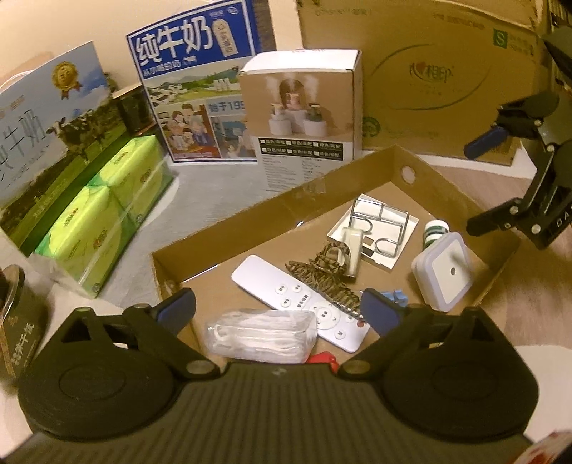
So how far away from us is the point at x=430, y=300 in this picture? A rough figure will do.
22 centimeters
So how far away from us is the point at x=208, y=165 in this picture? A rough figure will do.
46 centimeters
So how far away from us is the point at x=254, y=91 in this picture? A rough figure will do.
28 centimeters
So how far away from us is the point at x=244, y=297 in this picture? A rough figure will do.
27 centimeters
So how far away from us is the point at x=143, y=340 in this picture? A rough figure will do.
7 centimeters
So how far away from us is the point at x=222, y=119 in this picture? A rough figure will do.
40 centimeters
